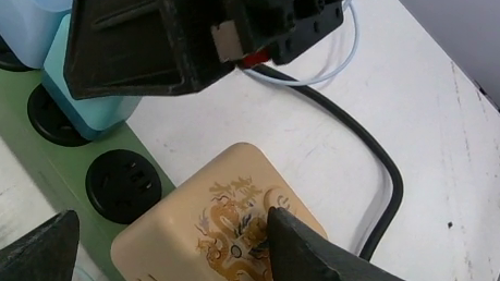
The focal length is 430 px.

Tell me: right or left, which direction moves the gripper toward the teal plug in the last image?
left

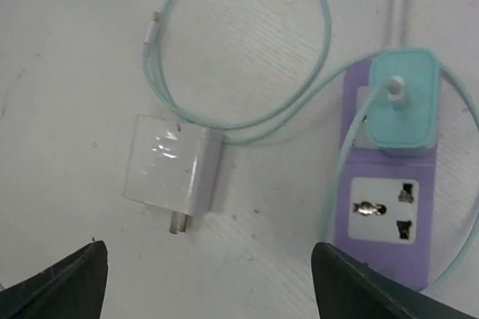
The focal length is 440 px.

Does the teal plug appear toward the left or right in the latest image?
right

